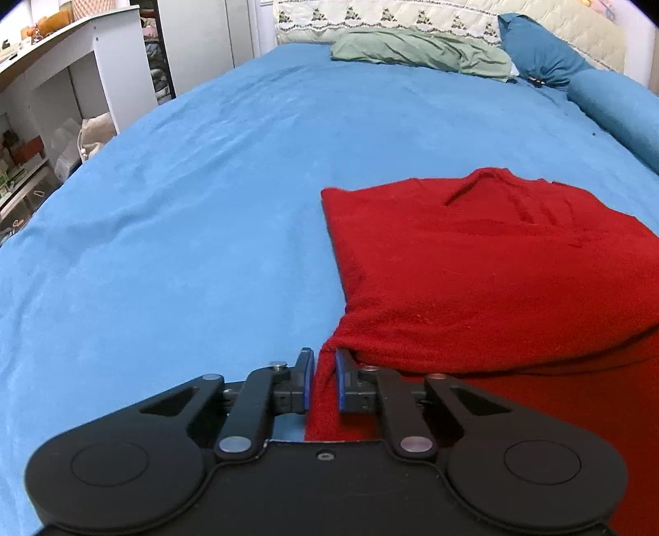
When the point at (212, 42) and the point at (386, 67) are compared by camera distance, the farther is the point at (212, 42).
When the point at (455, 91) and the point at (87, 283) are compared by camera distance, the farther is the point at (455, 91).
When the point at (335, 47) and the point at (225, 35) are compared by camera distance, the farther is the point at (225, 35).
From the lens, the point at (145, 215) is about twenty-four centimetres away.
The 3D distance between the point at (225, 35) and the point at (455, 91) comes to one hundred three centimetres.
